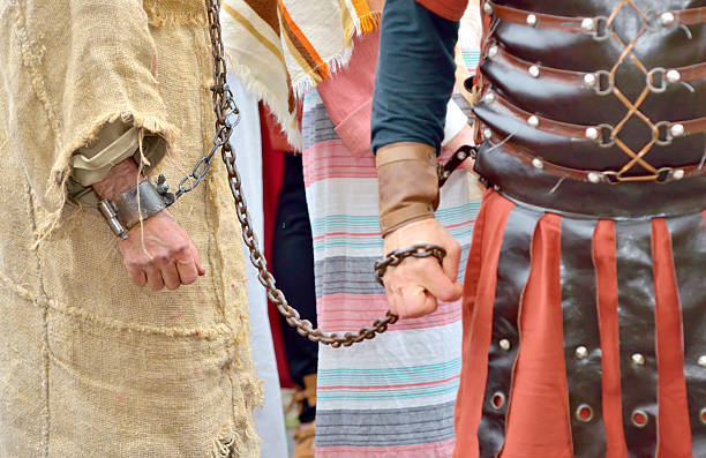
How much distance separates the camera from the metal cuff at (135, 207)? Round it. 1.5 m
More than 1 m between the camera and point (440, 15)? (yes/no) yes
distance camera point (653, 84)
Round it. 1.3 m
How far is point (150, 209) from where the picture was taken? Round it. 1.5 m
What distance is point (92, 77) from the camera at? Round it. 1.5 m
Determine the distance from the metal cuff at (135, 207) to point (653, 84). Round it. 0.6 m
